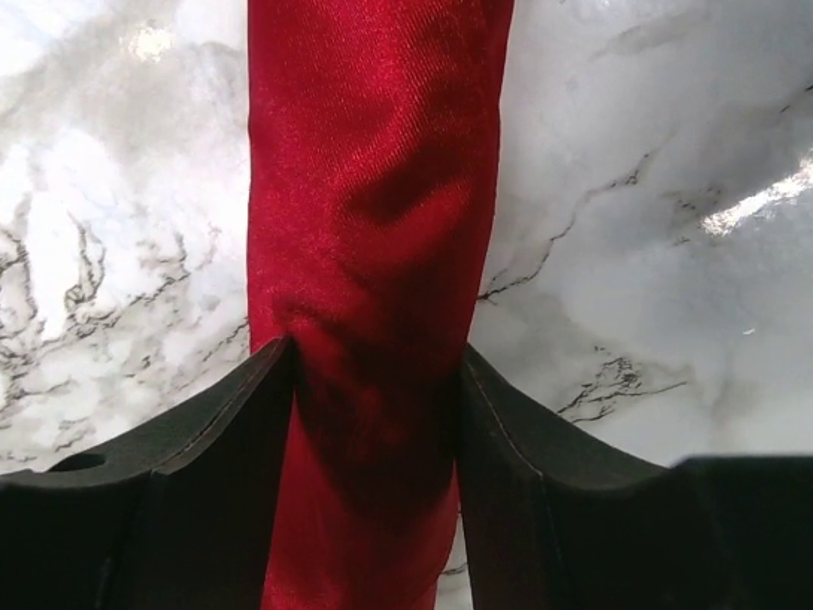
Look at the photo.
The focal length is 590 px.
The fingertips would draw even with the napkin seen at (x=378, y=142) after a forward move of 1.3 cm.
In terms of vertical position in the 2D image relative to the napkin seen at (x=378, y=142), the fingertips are further down.
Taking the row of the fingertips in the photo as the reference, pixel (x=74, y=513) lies below it.
